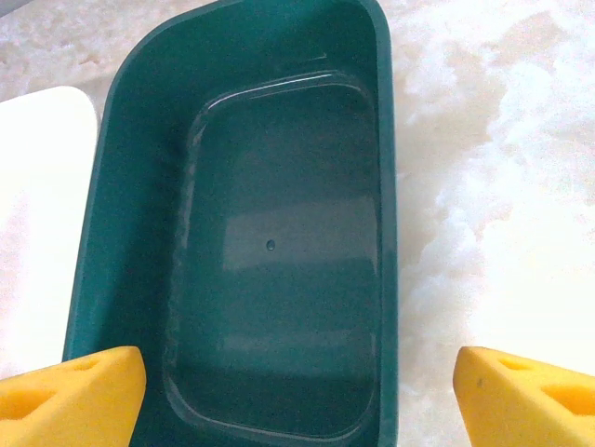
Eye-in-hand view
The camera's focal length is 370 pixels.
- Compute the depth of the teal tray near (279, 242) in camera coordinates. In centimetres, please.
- 21.8 cm
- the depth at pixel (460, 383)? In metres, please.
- 0.091 m
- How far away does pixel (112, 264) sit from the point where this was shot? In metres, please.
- 0.195 m
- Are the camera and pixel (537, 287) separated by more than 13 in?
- no
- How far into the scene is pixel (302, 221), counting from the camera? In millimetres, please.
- 215 mm
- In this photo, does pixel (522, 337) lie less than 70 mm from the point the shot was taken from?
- no
